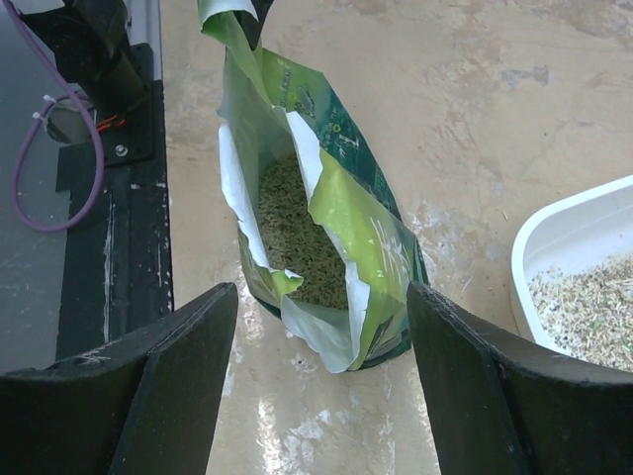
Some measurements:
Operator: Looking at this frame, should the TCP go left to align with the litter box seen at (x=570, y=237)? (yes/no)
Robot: no
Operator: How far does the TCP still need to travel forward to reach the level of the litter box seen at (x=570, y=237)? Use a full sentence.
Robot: Ignoring sideways offset, the litter box seen at (x=570, y=237) is ahead of the fingertips along the gripper's pointing direction by 5.7 inches.
